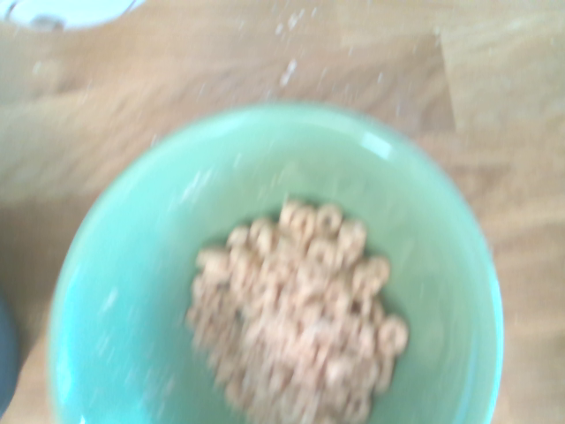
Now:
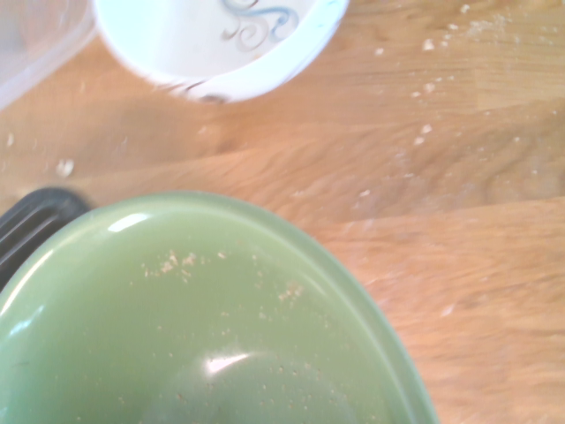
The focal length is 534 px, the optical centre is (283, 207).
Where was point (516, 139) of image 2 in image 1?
[380, 76]
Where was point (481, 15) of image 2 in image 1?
out of view
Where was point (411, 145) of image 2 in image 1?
[277, 84]
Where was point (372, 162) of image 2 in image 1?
[238, 101]
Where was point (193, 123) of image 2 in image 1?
[24, 58]
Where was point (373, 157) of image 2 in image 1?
[238, 97]
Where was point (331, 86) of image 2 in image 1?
[188, 17]
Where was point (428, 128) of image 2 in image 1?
[294, 66]
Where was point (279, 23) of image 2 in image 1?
out of view
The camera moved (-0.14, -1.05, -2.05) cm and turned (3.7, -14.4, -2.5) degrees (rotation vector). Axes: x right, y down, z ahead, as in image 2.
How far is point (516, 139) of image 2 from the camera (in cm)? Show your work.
In image 1: (380, 76)
Lens distortion: small
Corrected for the turn = (380, 76) rotated by (-3.7, 14.4, 2.5) degrees = (532, 111)
Shift in y = 111 - 139 = -28 px
Pixels from centre = 111 - 207 = -96 px
Depth = (focal length · move down - pixels from centre · move ahead) / shift = (534 · (-1.05) - (-96) · (-2.05)) / (-28) = (-560.7 - 196.8) / (-28) = -757.5 / (-28) = 27.1 cm
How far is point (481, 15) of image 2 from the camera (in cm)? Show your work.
In image 1: out of view, so can't triangulate
Depth by eye ≈ 28.4 cm
